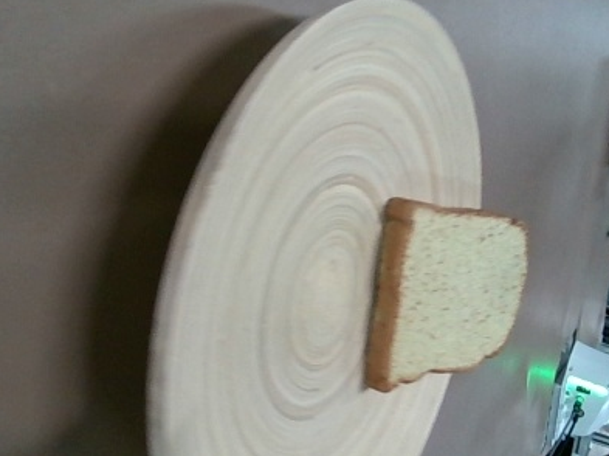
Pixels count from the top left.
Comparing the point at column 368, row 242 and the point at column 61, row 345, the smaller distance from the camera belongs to the point at column 61, row 345.
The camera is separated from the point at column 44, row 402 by 7.3 in.
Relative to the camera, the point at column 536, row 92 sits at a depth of 25.9 in.
